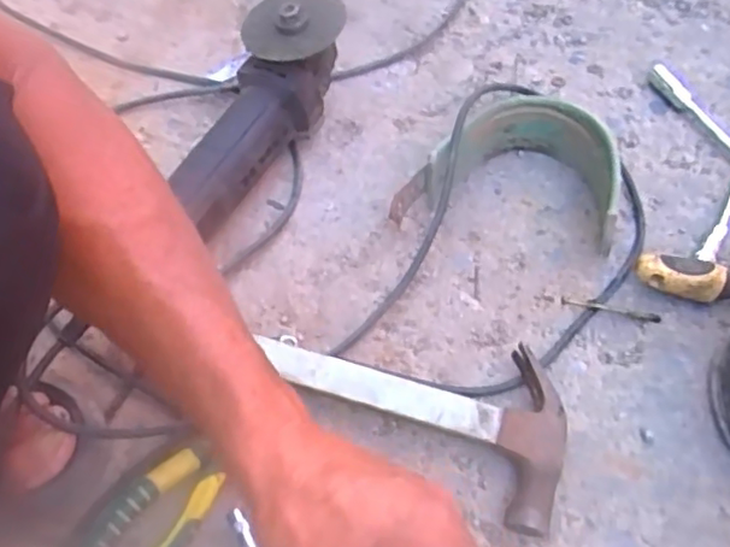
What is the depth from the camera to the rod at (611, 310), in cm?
55.7
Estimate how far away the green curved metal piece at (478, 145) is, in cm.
59.8
